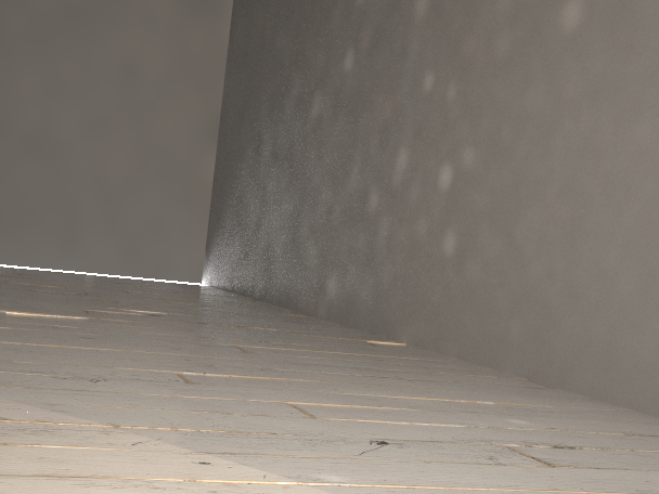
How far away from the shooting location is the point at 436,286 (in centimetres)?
353

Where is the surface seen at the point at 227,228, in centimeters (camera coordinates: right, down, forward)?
(-65, -12, 603)

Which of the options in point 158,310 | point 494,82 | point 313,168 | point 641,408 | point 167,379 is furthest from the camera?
point 313,168

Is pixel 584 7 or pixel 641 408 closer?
pixel 641 408

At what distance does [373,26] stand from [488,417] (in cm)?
254

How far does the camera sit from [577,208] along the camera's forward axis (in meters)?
2.83

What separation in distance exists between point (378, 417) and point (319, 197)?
9.11 feet

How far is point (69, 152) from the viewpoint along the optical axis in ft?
20.0

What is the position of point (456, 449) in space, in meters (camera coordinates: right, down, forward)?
(0.22, 0.35, 1.72)

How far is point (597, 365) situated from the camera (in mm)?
2687

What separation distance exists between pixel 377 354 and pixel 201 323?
0.74 metres

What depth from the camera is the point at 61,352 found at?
232cm

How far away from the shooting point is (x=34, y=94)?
600 centimetres

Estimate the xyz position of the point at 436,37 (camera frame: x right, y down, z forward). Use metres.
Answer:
(0.41, -0.81, 3.72)

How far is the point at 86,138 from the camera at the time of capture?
242 inches

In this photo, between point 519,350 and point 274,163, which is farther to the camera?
point 274,163

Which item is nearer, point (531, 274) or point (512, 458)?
point (512, 458)

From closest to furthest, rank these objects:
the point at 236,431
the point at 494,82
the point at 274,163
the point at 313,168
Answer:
1. the point at 236,431
2. the point at 494,82
3. the point at 313,168
4. the point at 274,163

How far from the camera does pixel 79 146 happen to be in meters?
6.12

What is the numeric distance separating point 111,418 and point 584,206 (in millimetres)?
1674

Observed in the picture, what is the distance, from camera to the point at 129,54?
20.4 feet

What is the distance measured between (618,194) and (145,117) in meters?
4.19

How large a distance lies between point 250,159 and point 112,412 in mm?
4151
